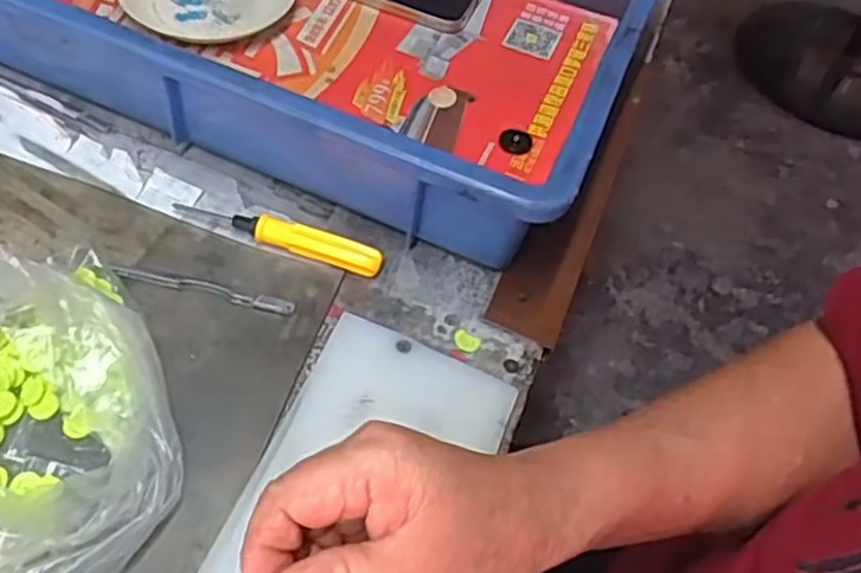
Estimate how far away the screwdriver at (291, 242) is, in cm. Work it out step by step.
Edges: (174, 203), (381, 272)
Actual size across the line of sight ~ 11.8 cm
Size in the image = sqrt((381 - 174)**2 + (272 - 203)**2) = 218 px
Focal length ~ 780 px
Depth = focal length * actual size / size in the image = 780 * 11.8 / 218 = 42.2 cm
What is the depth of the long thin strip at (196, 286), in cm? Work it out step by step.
Edges: (111, 268), (295, 310)
Actual size across the line of sight ~ 9.7 cm
Size in the image = sqrt((295 - 111)**2 + (310 - 268)**2) = 189 px
Depth = focal length * actual size / size in the image = 780 * 9.7 / 189 = 40.0 cm
